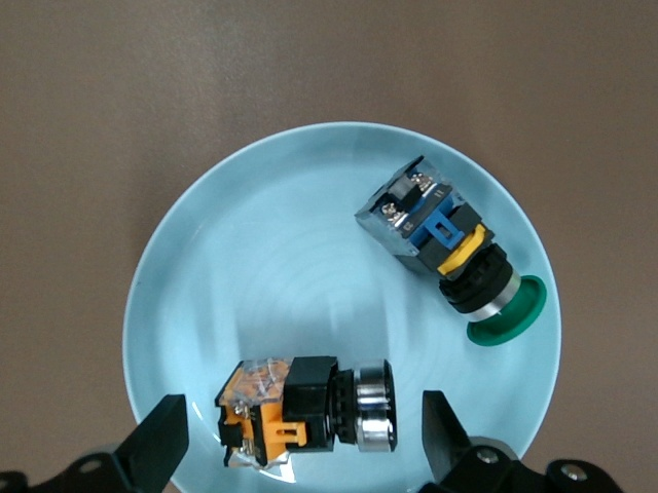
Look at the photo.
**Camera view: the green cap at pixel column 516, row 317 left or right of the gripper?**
Right.

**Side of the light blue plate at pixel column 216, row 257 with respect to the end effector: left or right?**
Left.

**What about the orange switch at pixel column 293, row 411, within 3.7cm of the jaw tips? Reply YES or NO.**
YES.

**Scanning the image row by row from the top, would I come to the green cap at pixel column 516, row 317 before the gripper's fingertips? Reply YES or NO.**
YES.

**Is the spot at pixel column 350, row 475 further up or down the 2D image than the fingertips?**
Down.

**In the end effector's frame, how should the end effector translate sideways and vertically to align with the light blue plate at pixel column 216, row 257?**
Left 4.1cm, up 5.8cm.

